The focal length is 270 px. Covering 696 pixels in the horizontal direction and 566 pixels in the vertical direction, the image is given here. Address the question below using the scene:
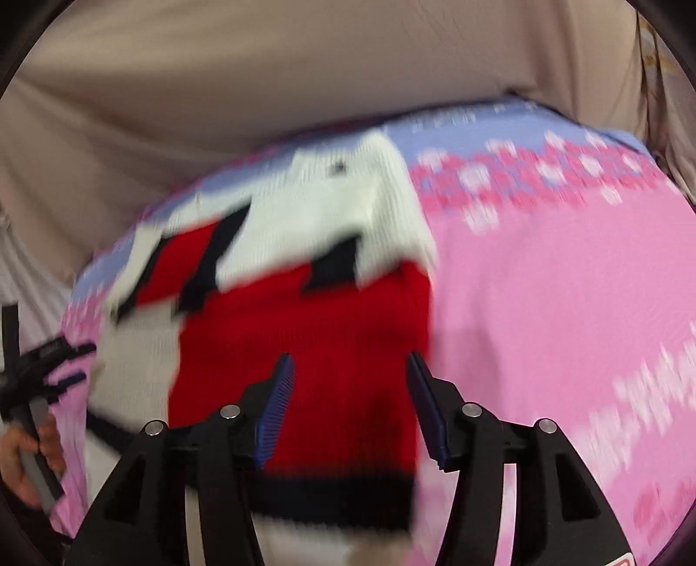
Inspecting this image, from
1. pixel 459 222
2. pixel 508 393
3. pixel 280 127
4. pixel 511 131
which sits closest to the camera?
pixel 508 393

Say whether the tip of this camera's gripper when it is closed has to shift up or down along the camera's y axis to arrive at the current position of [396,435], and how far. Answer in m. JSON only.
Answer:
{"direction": "down", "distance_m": 0.043}

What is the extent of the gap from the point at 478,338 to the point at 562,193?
0.185m

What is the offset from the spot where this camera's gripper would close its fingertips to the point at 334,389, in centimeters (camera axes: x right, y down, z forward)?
(-0.8, 2.3, 2.4)

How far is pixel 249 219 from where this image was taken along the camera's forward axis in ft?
0.938

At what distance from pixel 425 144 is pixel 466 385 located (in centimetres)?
27.3

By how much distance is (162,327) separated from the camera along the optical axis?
0.236 meters

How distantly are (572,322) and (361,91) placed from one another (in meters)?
0.373

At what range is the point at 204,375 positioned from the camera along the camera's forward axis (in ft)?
0.610

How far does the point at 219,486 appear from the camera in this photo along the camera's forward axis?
0.045 meters

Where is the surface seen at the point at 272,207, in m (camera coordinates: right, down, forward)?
(-0.083, -0.092, 0.285)

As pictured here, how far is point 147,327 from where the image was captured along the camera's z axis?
0.246 meters

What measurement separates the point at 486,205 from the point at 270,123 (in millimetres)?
359

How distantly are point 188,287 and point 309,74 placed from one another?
31.4cm

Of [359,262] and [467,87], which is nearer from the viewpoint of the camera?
[359,262]

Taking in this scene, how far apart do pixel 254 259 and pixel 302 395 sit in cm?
14.1

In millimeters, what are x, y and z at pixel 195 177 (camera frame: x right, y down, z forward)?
(-325, -242, 479)

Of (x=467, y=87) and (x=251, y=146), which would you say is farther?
(x=251, y=146)

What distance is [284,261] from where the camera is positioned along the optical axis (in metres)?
0.228

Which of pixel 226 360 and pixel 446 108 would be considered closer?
pixel 226 360

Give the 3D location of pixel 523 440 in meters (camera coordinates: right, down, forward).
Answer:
(0.056, 0.048, 0.062)

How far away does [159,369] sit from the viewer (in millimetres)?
206

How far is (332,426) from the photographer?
0.141m

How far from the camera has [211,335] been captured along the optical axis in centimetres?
20.7

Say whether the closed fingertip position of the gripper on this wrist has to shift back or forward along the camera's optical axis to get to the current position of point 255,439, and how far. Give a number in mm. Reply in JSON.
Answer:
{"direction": "back", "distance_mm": 62}

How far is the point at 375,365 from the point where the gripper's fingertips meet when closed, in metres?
0.032

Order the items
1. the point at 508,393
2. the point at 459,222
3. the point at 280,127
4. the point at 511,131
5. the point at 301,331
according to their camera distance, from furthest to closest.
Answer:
the point at 280,127, the point at 511,131, the point at 459,222, the point at 301,331, the point at 508,393
